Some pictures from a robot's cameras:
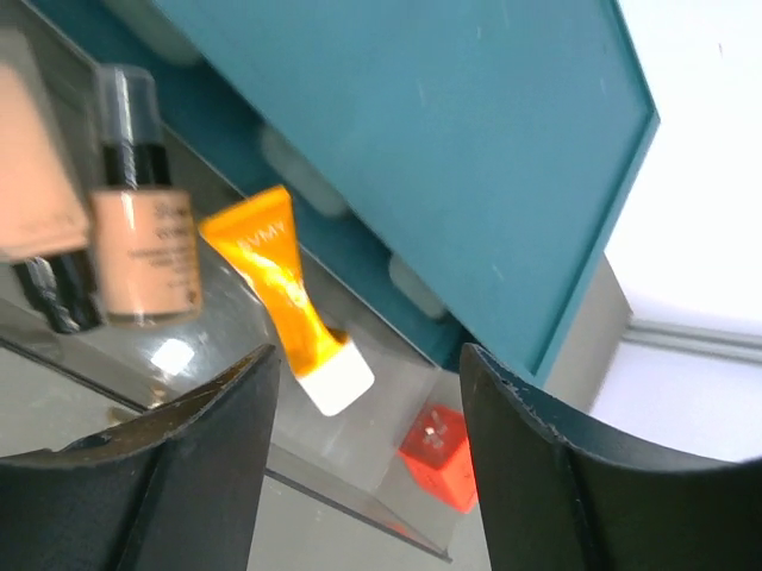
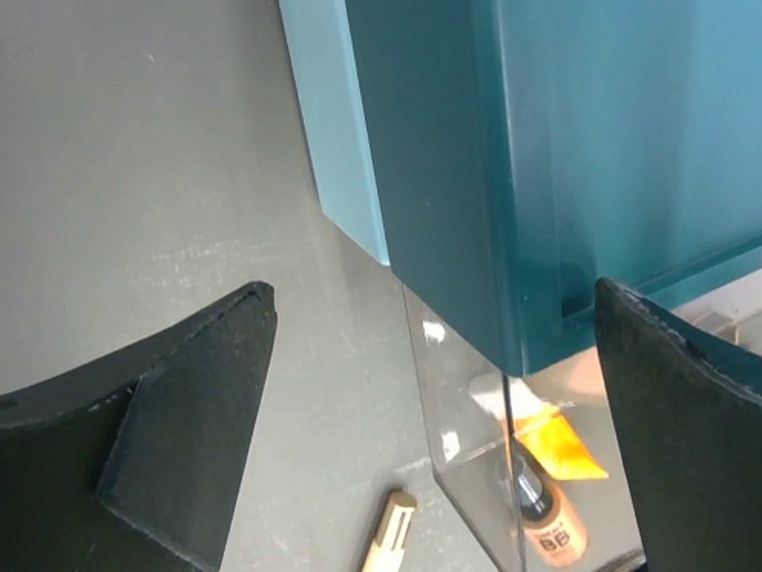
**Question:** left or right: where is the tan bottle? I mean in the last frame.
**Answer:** Right.

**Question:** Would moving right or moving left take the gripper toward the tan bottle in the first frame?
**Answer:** Left.

